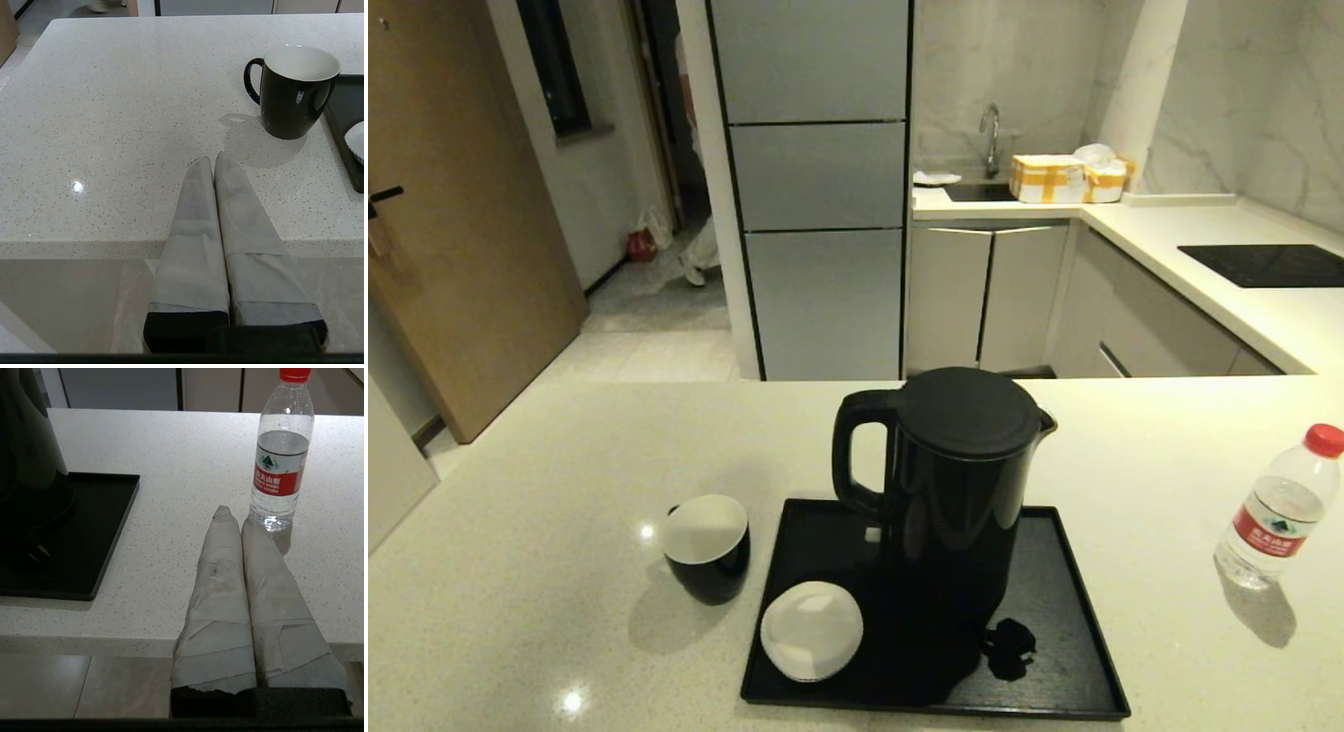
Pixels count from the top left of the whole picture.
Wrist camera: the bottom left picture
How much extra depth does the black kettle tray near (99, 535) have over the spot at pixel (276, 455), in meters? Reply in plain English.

Depth-wise, the black kettle tray near (99, 535) exceeds the spot at pixel (276, 455) by 0.078 m.

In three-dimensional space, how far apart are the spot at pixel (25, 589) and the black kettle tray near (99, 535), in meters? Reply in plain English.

The vector from the spot at pixel (25, 589) to the black kettle tray near (99, 535) has a length of 0.112 m.

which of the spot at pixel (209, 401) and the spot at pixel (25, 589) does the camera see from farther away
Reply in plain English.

Comparing the spot at pixel (25, 589) and the spot at pixel (209, 401), the more distant object is the spot at pixel (209, 401).

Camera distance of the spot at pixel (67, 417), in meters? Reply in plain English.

Measured from the camera, the spot at pixel (67, 417) is 0.727 m away.

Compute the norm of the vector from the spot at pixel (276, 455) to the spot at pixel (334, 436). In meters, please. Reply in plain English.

The vector from the spot at pixel (276, 455) to the spot at pixel (334, 436) has a length of 0.358 m.

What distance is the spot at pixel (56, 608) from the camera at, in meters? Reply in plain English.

From the lens, the spot at pixel (56, 608) is about 0.372 m away.

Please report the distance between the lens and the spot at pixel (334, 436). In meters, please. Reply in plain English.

The distance between the lens and the spot at pixel (334, 436) is 0.637 m.

